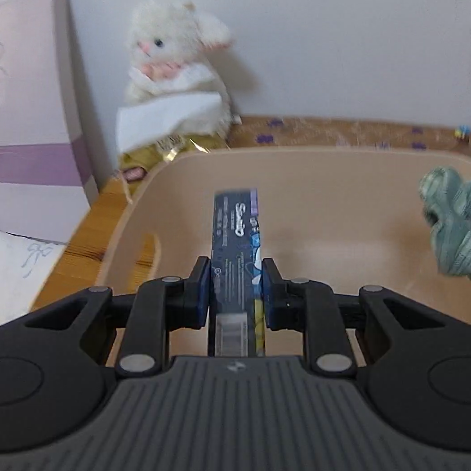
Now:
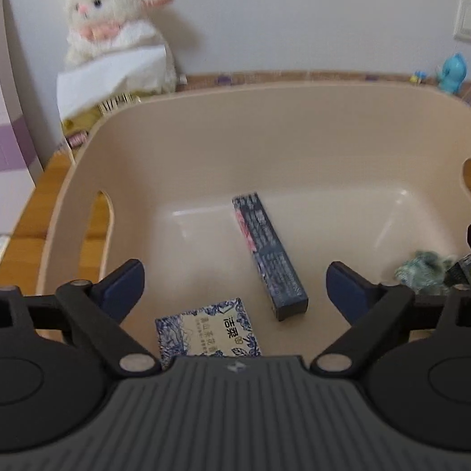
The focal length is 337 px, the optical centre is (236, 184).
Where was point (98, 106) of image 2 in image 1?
[154, 144]
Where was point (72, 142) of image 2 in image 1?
[129, 176]
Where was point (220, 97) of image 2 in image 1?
[264, 156]
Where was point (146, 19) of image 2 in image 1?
[204, 62]
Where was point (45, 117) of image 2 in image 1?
[103, 138]
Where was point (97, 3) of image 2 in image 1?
[158, 43]
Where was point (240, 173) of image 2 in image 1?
[277, 223]
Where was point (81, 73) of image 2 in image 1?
[141, 110]
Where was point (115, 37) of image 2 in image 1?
[174, 77]
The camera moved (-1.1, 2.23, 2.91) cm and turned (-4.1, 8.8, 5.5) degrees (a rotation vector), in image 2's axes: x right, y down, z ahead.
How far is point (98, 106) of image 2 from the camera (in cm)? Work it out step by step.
Same point in image 1: (154, 144)
Lens distortion: too large to triangulate
Estimated depth ≈ 32.8 cm
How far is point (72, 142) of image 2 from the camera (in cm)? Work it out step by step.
Same point in image 1: (129, 176)
Lens distortion: too large to triangulate
Estimated depth ≈ 30.4 cm
